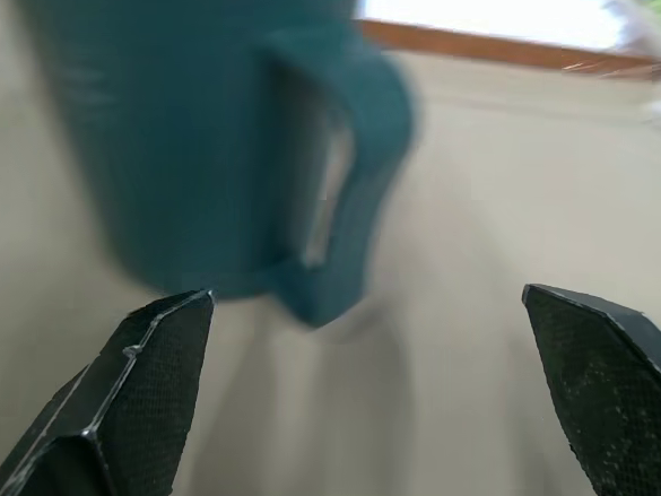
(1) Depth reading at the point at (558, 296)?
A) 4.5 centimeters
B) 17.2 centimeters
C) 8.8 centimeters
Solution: C
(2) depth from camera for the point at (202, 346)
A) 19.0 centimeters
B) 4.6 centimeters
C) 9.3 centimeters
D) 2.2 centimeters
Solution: C
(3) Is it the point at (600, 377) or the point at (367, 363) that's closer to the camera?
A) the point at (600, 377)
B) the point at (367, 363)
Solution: A
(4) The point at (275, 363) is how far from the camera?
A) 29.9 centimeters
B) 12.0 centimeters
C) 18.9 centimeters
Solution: B
